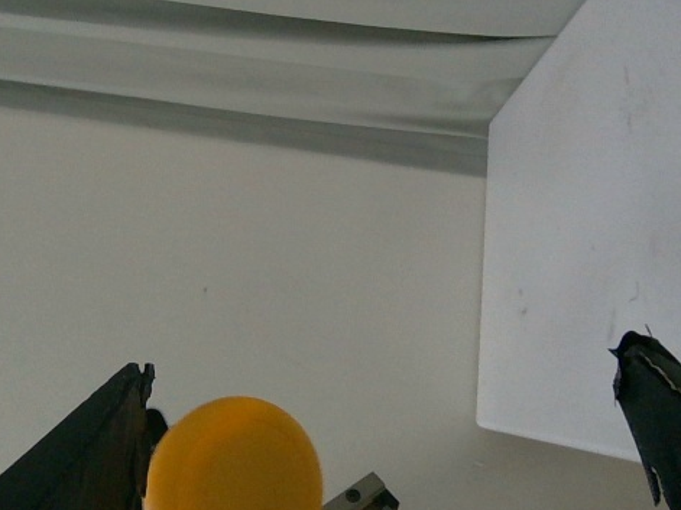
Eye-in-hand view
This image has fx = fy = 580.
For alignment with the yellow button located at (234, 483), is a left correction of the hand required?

Yep

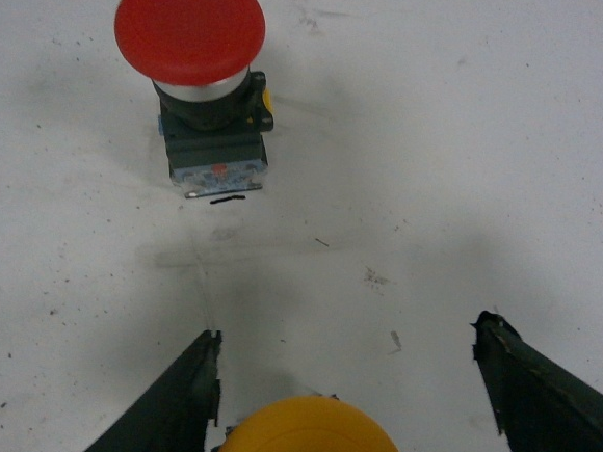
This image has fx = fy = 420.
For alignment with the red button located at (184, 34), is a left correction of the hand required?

Yep

